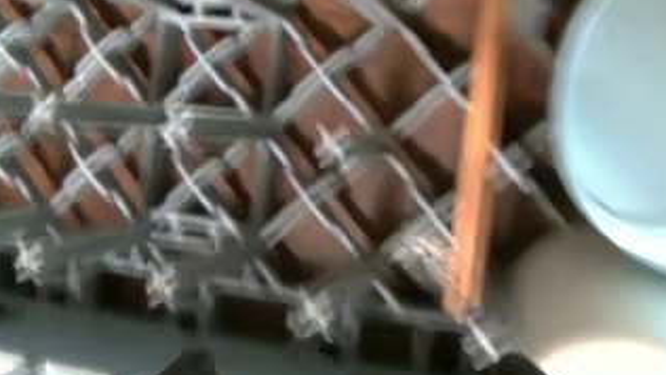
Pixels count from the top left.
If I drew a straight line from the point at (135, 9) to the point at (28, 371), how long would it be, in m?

Roughly 0.162 m

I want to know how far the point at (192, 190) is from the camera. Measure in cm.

Roughly 30.9 cm

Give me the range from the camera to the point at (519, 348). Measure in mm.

Roughly 209 mm

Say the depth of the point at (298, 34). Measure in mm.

Roughly 292 mm

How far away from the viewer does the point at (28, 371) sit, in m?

Roughly 0.274 m

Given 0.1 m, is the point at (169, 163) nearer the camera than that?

No

